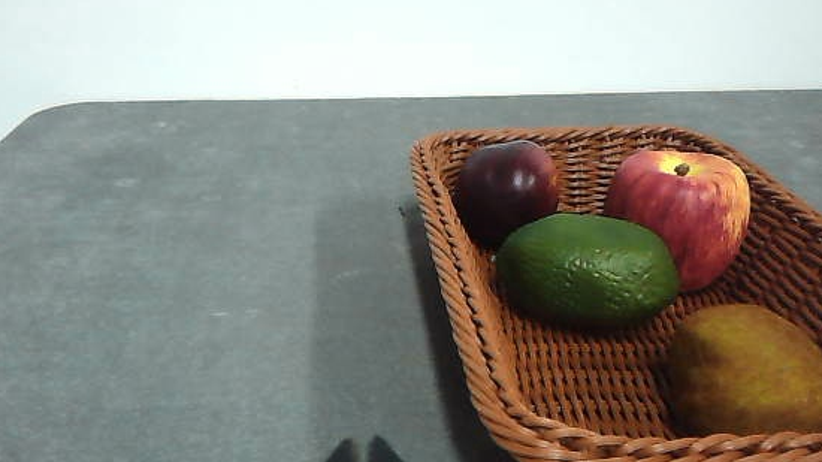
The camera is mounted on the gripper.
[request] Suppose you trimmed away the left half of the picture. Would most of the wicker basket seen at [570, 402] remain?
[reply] yes
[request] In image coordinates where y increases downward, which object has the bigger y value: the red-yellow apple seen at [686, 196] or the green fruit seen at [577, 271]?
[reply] the green fruit
